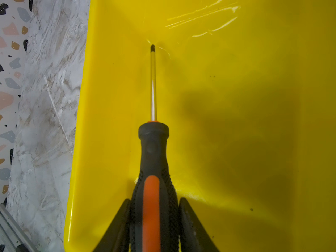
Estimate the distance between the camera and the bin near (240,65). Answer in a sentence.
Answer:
In this image, the depth of the bin near (240,65) is roughly 5.3 inches.
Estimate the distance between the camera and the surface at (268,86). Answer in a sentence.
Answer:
In this image, the depth of the surface at (268,86) is roughly 4.9 inches.
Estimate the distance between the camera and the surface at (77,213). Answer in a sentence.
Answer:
In this image, the depth of the surface at (77,213) is roughly 4.7 inches.
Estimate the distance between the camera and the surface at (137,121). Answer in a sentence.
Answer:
In this image, the depth of the surface at (137,121) is roughly 6.9 inches.
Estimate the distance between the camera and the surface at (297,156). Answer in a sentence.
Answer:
In this image, the depth of the surface at (297,156) is roughly 4.5 inches.
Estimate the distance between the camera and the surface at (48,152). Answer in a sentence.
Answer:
In this image, the depth of the surface at (48,152) is roughly 11.3 inches.
